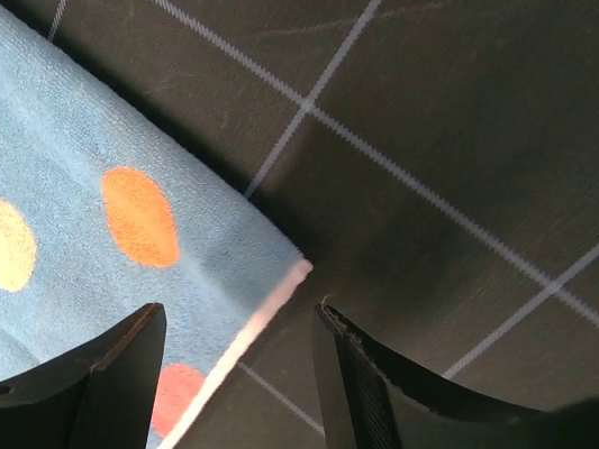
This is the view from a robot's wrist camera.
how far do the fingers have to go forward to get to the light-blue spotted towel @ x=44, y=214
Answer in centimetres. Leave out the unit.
6.6
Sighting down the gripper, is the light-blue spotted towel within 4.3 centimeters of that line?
no
